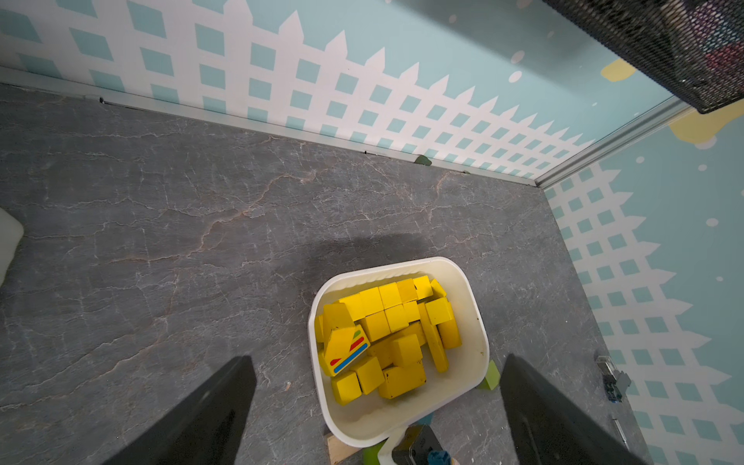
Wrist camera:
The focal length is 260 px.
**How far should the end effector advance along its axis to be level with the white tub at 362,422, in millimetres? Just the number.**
107

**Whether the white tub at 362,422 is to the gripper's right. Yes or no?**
no

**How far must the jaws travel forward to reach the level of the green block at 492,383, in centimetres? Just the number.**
18.3

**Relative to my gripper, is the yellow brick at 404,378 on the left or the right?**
right

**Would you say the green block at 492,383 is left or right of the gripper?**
right

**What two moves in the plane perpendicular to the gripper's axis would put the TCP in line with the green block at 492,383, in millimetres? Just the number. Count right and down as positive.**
[174, 282]

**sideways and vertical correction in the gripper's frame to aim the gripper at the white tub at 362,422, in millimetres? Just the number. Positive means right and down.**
[-14, 233]

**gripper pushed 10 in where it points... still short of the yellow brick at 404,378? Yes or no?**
no

